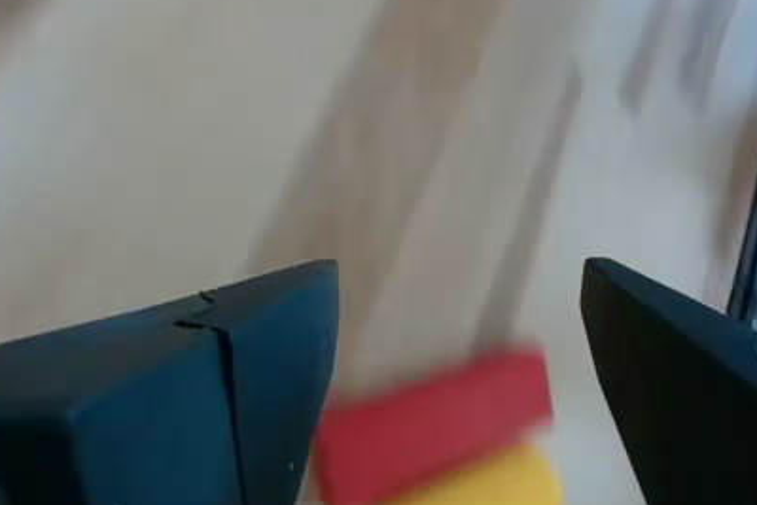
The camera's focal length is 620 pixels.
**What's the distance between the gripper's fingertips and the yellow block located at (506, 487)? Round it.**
about 5 inches

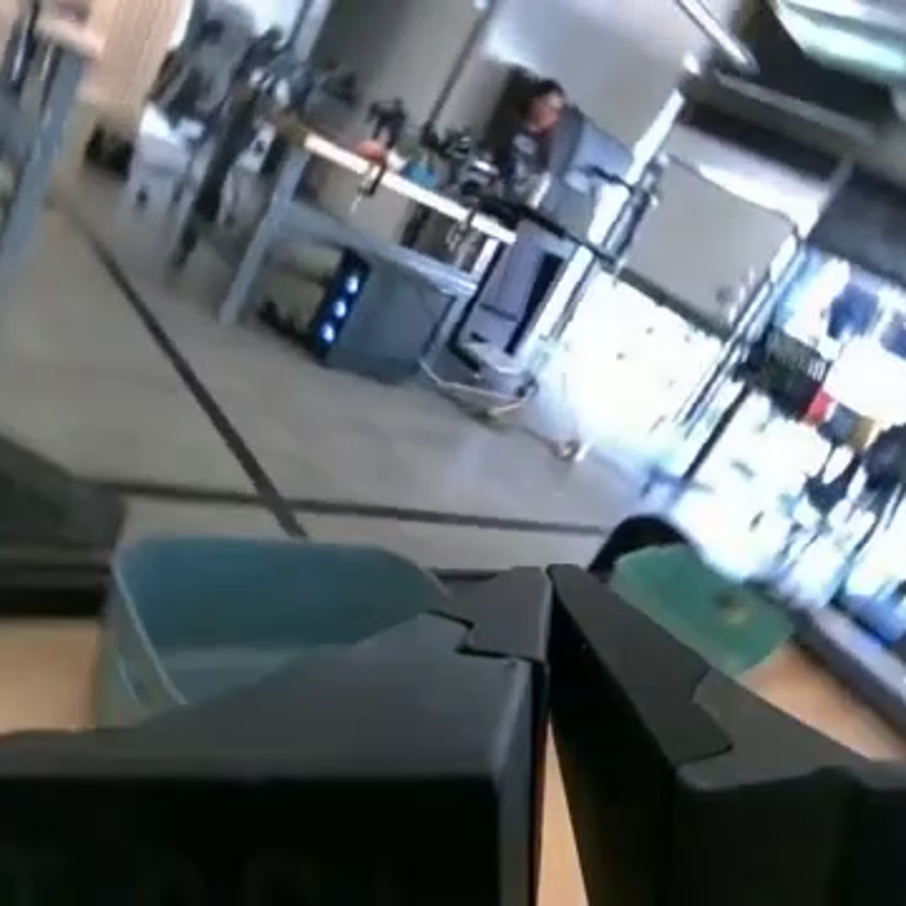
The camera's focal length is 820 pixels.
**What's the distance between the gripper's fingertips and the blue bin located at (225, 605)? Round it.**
about 10 inches

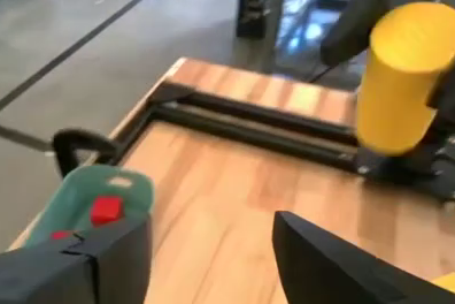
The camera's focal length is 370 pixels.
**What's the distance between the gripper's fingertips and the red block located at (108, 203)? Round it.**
about 13 inches

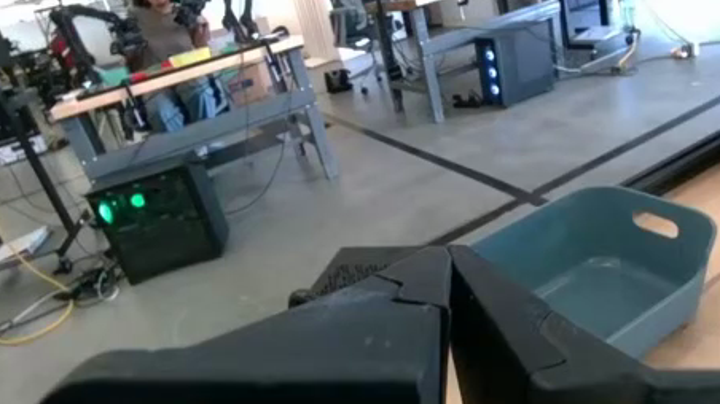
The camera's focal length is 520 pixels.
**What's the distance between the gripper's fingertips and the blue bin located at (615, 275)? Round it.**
about 12 inches

